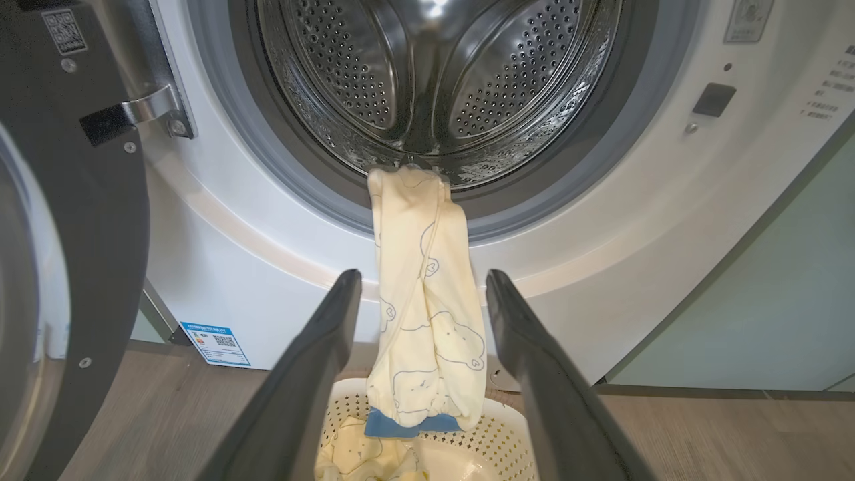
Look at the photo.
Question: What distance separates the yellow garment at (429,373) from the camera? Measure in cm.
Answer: 35.8 cm.

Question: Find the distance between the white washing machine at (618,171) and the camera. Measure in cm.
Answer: 26.4 cm.

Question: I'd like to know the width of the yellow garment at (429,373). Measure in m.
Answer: 0.097 m.

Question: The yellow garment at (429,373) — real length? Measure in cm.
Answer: 28.1 cm.

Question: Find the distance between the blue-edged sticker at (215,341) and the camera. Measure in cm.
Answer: 44.8 cm.

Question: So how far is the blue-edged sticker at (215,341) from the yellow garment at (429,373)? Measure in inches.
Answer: 12.2 in.

